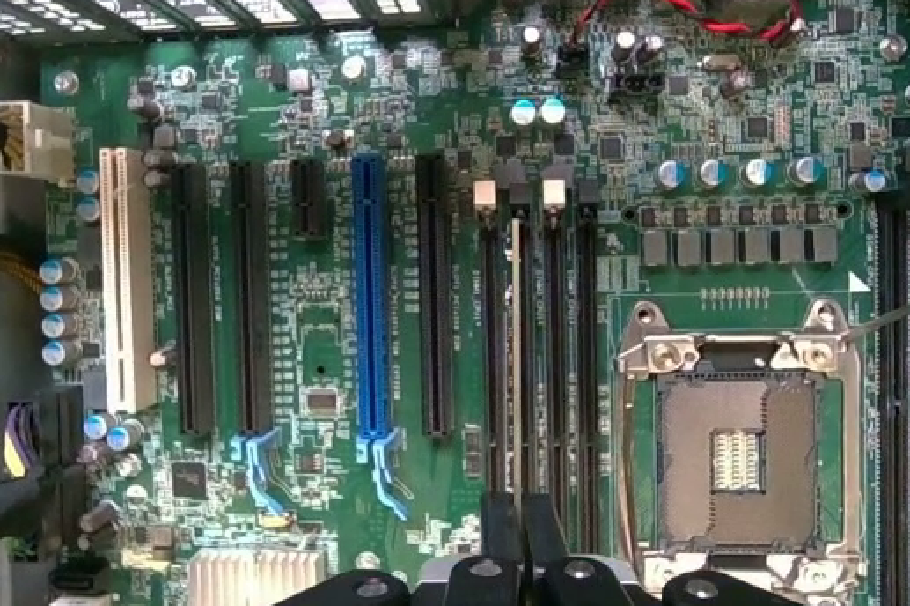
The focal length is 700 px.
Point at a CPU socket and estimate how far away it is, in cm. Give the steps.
Location: (736, 444)
Opposite edges: (618, 458), (865, 455)
Size in pixels = √((865 - 618)² + (458 - 455)²) = 247 px
Real size ≈ 7.8 cm
Distance from the camera = focal length · real size / size in pixels = 700 · 7.8 / 247 = 22.1 cm
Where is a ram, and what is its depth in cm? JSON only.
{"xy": [516, 337], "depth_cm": 22.3}
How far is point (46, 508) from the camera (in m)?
0.19
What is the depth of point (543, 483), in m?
0.23
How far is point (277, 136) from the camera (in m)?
0.23
